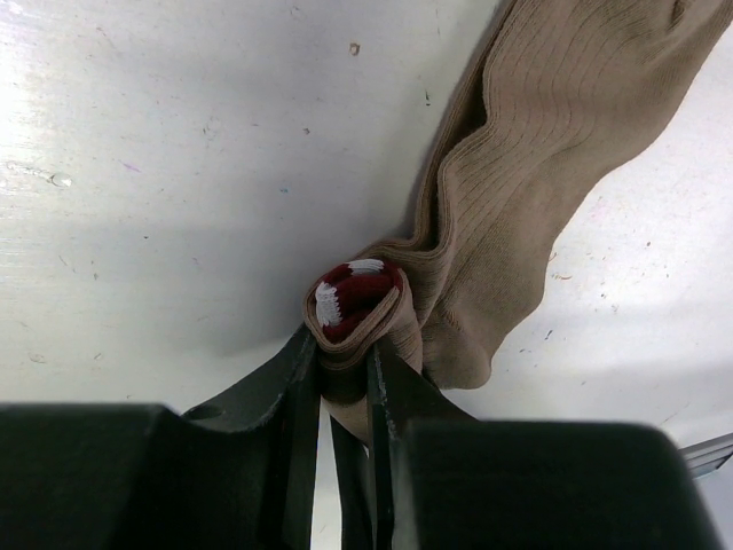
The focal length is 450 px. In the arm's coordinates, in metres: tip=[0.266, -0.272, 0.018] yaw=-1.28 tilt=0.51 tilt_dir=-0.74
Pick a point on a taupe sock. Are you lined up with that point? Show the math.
Taupe sock: pixel (581, 80)
Where the gripper would land: (334, 311)
Gap right in the image ≈ 0.080 m
Gap up in the image ≈ 0.071 m
Image right, in the arm's axes = (cos(yaw), sin(yaw)) = (cos(-1.28), sin(-1.28)) = (0.287, -0.958)
Image up, in the arm's axes = (-sin(yaw), cos(yaw)) = (0.958, 0.287)
Move = gap right · image right + gap up · image up = 0.080 · (0.287, -0.958) + 0.071 · (0.958, 0.287) = (0.091, -0.056) m
New position = tip + move = (0.266, -0.272) + (0.091, -0.056) = (0.357, -0.328) m
Length of the move = √(0.091² + (-0.056)²) = 0.107 m
Lined up (within 0.02 m)? 0.107 ≥ 0.02, so no
